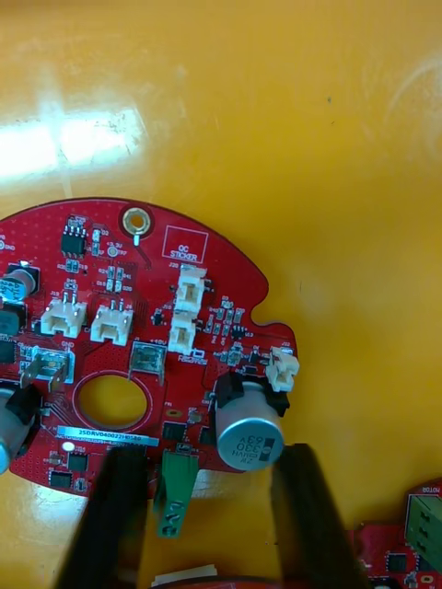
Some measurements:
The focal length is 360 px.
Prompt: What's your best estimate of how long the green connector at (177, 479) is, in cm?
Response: 2.1 cm

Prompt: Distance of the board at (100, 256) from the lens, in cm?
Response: 8.1 cm

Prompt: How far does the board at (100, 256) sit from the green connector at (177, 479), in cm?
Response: 6.1 cm

